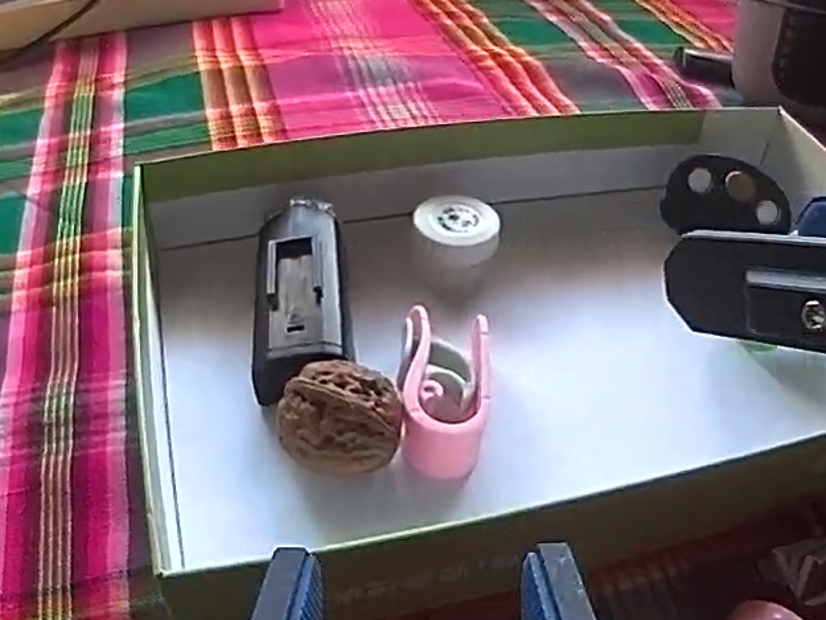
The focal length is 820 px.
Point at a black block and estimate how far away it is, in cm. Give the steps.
Location: (303, 298)
Opposite edges: (254, 307), (344, 296)
Span in pixels = √((344 − 254)² + (307 − 296)²) = 91 px
Real span ≈ 2.4 cm
Distance = focal length × real span / span in pixels = 820 × 2.4 / 91 = 21.6 cm
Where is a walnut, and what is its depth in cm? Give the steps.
Location: (340, 417)
Opposite edges: (275, 417), (403, 417)
Span in pixels = 403 − 275 = 128 px
Real span ≈ 3.0 cm
Distance = focal length × real span / span in pixels = 820 × 3.0 / 128 = 19.2 cm
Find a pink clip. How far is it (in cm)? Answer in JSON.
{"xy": [448, 397], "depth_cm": 20.8}
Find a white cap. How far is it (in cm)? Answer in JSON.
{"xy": [455, 232], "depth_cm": 24.1}
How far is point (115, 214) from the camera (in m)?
0.272
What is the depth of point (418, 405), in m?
0.193
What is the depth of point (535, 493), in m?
0.199
